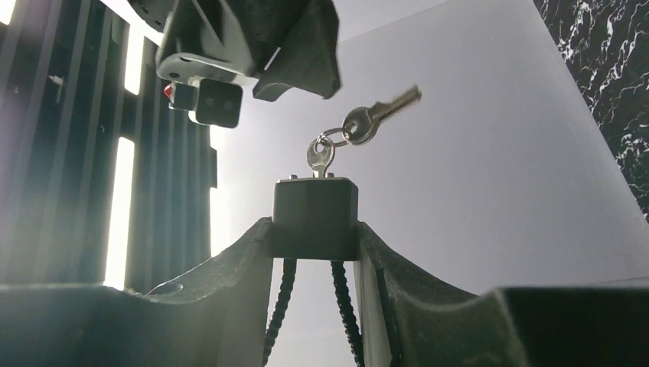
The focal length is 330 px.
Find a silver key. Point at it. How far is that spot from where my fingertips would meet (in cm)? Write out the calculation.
Where the fingertips would meet: at (313, 226), depth: about 14.9 cm
Silver key: at (318, 158), depth: about 13.7 cm
Ahead = object depth - fingertip depth = 13.7 - 14.9 = -1.2 cm
Right of the fingertips: about 0.2 cm
Down from the fingertips: about -2.9 cm
Distance = sqrt(ahead^2 + right^2 + down^2) = sqrt((-1.2)^2 + 0.2^2 + (-2.9)^2) = 3.1 cm
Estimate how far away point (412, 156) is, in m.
0.838
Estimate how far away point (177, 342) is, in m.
0.051
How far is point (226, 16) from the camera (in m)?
0.180
